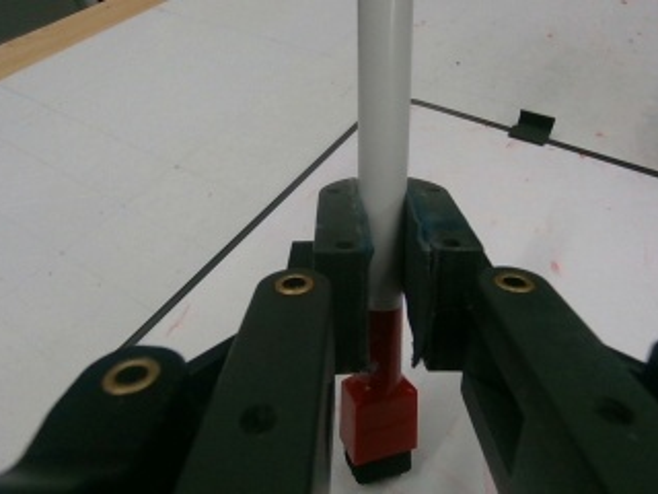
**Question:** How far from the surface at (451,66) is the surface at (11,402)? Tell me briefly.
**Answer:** Going straight from the surface at (11,402) to the surface at (451,66) covers 249 mm.

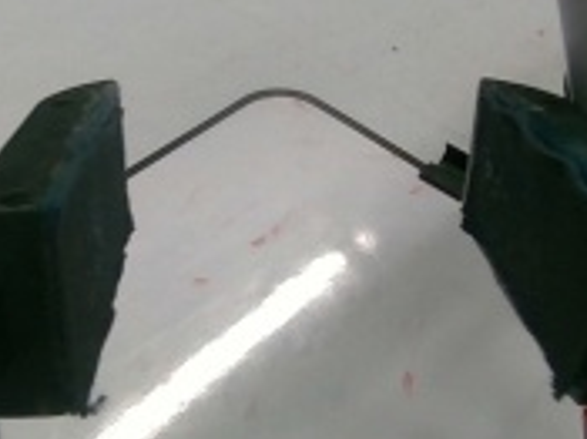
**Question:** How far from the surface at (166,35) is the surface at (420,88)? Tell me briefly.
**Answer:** Going straight from the surface at (420,88) to the surface at (166,35) covers 101 mm.

